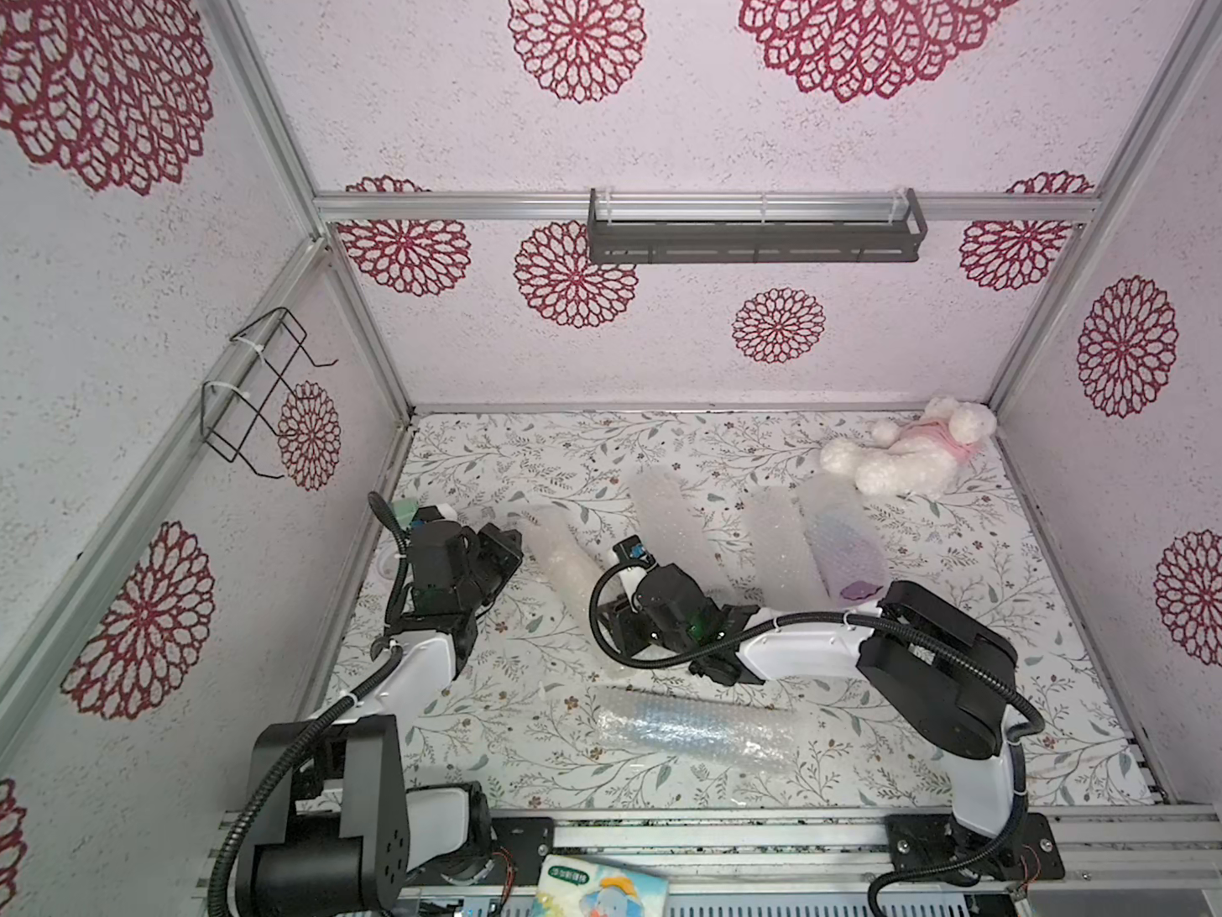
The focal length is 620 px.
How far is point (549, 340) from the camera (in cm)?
115.8
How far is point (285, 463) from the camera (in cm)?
91.2
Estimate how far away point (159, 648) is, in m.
0.689
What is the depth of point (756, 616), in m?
0.680
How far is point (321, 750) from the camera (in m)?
0.461
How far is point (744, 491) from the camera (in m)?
1.113
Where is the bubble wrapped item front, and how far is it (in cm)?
(765, 736), 80.3 cm
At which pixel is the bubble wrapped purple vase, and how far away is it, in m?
(847, 546), 0.930 m
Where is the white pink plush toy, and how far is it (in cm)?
(910, 460), 101.0 cm
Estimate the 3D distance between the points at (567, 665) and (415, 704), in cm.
37.8
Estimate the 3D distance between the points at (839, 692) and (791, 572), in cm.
17.8
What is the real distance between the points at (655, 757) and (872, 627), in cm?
42.8
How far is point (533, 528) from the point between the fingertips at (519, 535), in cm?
9.4
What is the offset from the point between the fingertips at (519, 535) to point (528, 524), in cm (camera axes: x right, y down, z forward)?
-0.9, -0.7, 9.9
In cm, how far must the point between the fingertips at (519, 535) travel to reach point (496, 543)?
11.2
